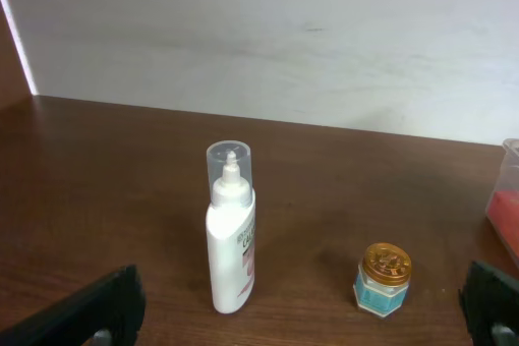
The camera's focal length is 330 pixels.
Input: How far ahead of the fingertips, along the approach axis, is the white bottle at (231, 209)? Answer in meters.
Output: roughly 0.118 m
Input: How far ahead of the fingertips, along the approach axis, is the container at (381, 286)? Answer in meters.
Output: roughly 0.123 m
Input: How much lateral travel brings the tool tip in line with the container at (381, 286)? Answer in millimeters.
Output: 60 mm to the right
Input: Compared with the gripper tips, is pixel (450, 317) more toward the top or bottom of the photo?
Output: bottom
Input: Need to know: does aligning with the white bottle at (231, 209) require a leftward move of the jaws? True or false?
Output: true
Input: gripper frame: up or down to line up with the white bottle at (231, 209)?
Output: down
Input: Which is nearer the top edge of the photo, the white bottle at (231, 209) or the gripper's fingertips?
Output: the white bottle at (231, 209)
